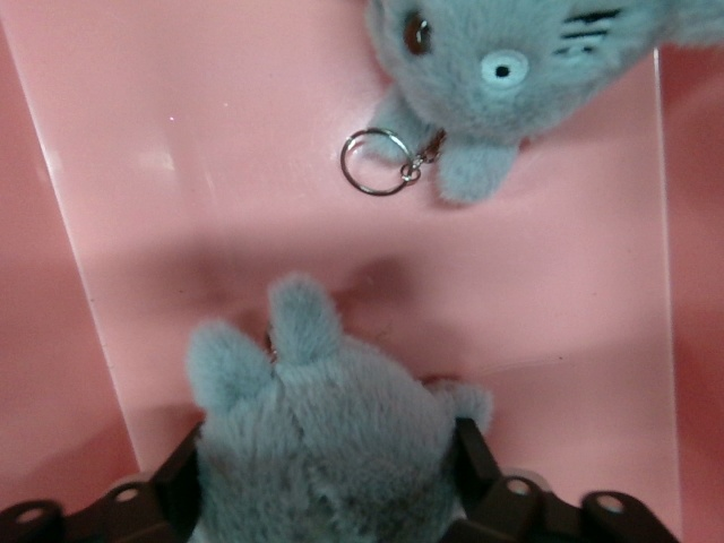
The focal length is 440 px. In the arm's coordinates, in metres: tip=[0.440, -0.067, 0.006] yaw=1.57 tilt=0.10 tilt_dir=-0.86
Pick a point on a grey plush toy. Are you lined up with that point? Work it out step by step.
Grey plush toy: at (328, 447)
Where the gripper would land: (338, 421)
Gap right in the picture ≈ 0.005 m (measured in the arm's xy plane; from this camera angle, the point appears left of the landing spot)
Gap up in the picture ≈ 0.026 m (measured in the arm's xy plane; from this camera angle, the point appears below the landing spot)
Picture right, in the arm's axes = (cos(yaw), sin(yaw)) = (cos(1.57), sin(1.57)) = (0.001, 1.000)
Picture up, in the arm's axes = (-sin(yaw), cos(yaw)) = (-1.000, 0.001)
Move = gap right × picture right + gap up × picture up = 0.005 × (0.001, 1.000) + 0.026 × (-1.000, 0.001) = (-0.026, 0.005) m
Target = tip + move = (0.440, -0.067) + (-0.026, 0.005) = (0.414, -0.062) m
Length of the move = √((-0.026)² + 0.005²) = 0.026 m
Lined up (within 0.02 m)? 0.026 ≥ 0.02, so no
